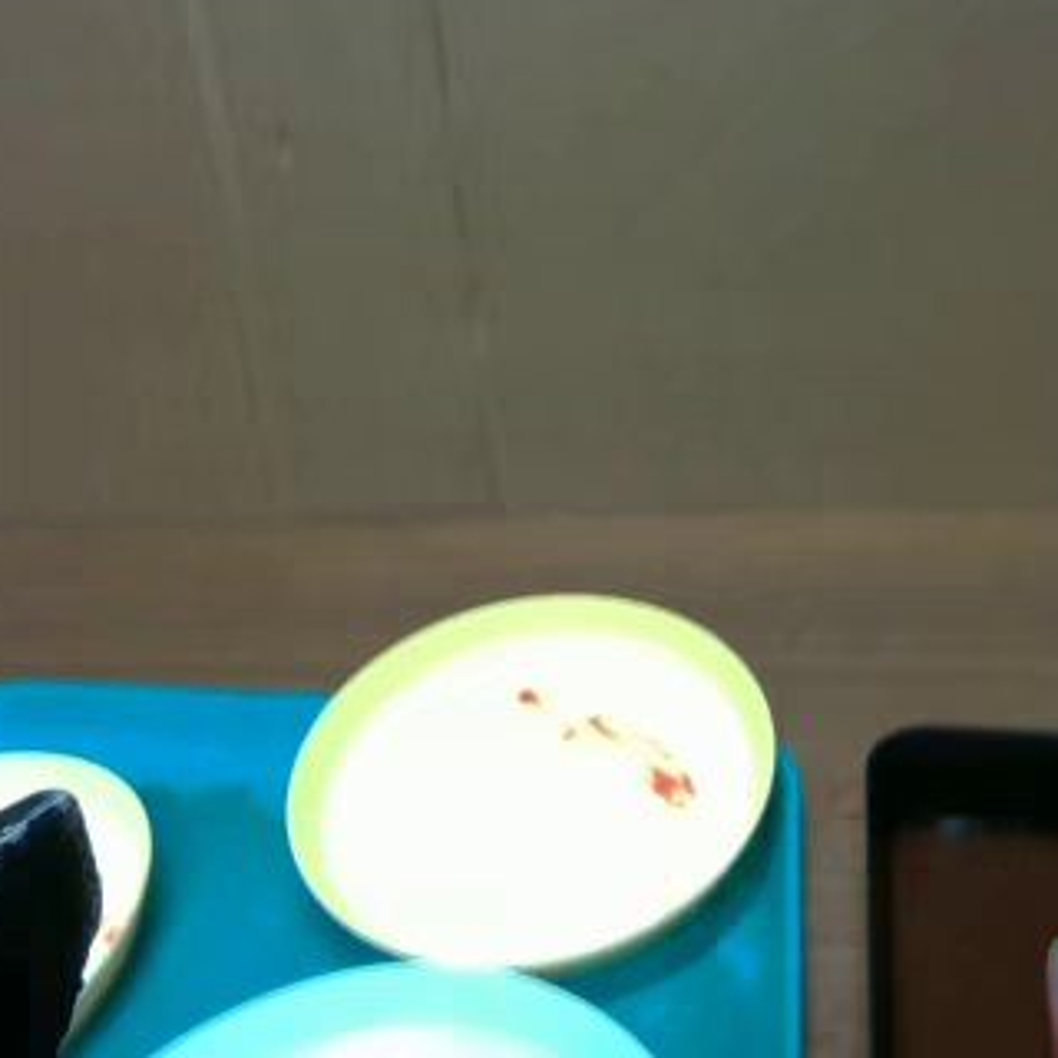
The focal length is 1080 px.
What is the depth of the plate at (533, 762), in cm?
42.1
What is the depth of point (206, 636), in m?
0.57
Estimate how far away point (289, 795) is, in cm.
41.3
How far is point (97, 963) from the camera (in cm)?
36.4
